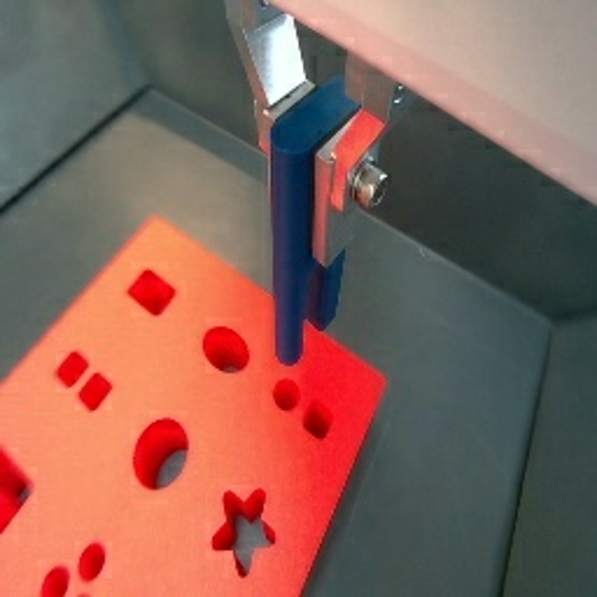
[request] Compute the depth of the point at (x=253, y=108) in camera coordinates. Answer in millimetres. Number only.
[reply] 421
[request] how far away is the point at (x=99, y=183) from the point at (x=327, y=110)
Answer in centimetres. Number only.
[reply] 38.2
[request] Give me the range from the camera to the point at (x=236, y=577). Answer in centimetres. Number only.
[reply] 20.6
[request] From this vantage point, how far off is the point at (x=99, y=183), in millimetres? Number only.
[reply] 418
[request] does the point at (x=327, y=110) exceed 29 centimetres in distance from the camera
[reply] no
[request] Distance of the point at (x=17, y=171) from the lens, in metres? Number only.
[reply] 0.404
